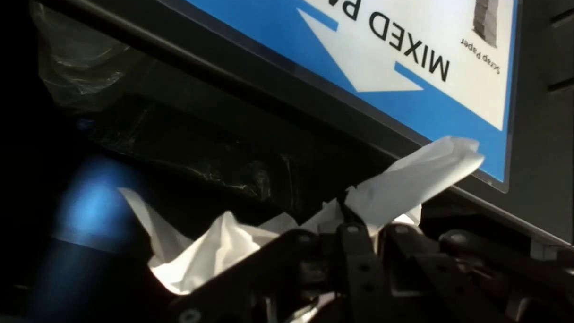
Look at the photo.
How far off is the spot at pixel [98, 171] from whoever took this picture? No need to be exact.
0.60 m
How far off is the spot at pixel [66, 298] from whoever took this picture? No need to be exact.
0.56 m
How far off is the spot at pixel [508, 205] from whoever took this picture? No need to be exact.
0.25 m
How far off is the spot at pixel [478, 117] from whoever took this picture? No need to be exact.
0.25 m
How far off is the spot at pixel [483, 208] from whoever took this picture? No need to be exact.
0.25 m
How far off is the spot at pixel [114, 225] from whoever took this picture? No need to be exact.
0.61 m
